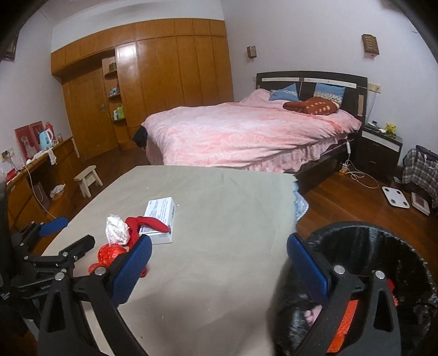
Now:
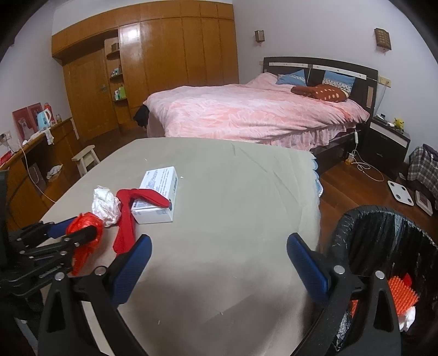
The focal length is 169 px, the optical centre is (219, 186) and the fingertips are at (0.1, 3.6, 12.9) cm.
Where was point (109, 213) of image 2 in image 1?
[121, 236]
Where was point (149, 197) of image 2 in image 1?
[152, 224]
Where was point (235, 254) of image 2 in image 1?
[220, 270]
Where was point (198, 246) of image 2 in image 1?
[191, 263]
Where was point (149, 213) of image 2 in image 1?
[153, 236]
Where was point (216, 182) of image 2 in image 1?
[207, 209]
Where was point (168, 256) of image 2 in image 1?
[167, 271]
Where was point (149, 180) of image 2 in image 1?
[151, 209]
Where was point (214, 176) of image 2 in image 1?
[205, 204]
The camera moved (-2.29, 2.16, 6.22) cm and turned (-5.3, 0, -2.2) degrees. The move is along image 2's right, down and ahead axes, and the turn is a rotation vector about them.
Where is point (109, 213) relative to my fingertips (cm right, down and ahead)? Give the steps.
In image 1: (121, 236)
Lens distortion: too large to triangulate
Depth by eye ≈ 20.5 cm
Right of the camera ≈ -15.8 cm
Down from the camera ≈ 3.8 cm
Offset = (right, down, depth) - fingertips = (-15.8, 3.8, 20.5) - (0.1, 3.6, 12.9) = (-15.9, 0.2, 7.6) cm
Between the fingers? no
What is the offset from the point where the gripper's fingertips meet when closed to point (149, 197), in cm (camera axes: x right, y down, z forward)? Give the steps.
In image 1: (152, 224)
Lens distortion: small
Without the rotation = (152, 224) rotated by (5.3, 0, 2.2) degrees = (152, 205)
Shift in y = 205 - 197 = 8 px, too small to triangulate
Depth by eye ≈ 21.0 cm
Right of the camera ≈ -9.2 cm
Down from the camera ≈ 1.3 cm
Offset = (right, down, depth) - fingertips = (-9.2, 1.3, 21.0) - (0.1, 3.6, 12.9) = (-9.3, -2.3, 8.1) cm
Between the fingers? no
